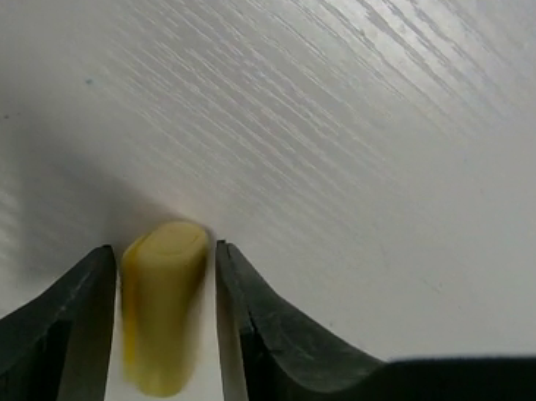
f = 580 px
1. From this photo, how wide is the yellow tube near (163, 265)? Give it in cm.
1.8
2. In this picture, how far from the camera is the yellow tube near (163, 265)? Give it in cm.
13.2
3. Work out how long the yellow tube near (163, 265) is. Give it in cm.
4.3
